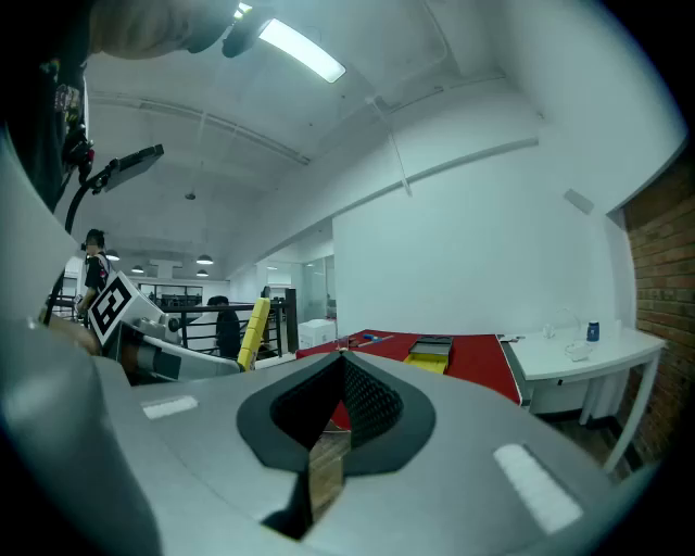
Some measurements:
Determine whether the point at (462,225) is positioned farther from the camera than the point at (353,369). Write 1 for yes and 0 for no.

1

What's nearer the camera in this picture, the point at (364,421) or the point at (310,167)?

the point at (364,421)

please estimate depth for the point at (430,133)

approx. 690 mm

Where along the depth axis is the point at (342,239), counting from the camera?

approx. 1027 mm

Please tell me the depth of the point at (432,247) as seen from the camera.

approx. 768 mm

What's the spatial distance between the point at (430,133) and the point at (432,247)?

approx. 666 mm

